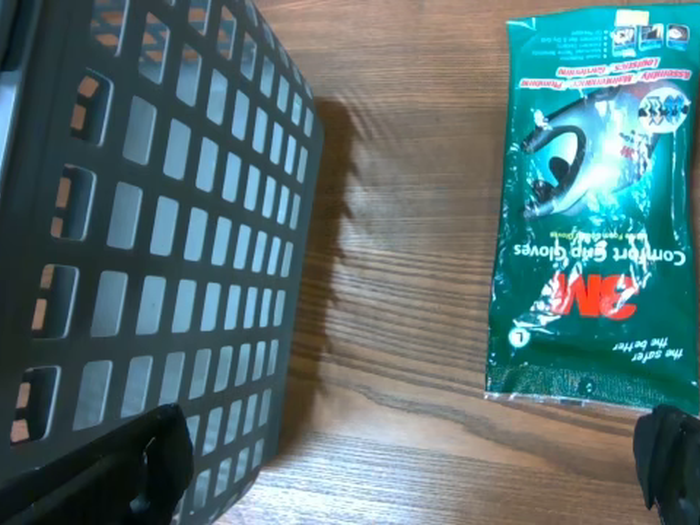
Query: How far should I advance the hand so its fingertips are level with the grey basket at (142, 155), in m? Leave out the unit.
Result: 0.126
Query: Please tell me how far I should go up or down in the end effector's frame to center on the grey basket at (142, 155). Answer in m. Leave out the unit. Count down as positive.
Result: -0.026
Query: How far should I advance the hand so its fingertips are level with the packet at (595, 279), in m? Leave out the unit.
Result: 0.222
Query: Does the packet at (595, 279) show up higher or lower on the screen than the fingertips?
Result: higher
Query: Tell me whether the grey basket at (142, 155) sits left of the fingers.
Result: yes
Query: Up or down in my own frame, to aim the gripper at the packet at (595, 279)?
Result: down
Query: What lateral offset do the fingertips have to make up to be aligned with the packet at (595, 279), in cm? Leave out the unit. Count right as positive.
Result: 12.4
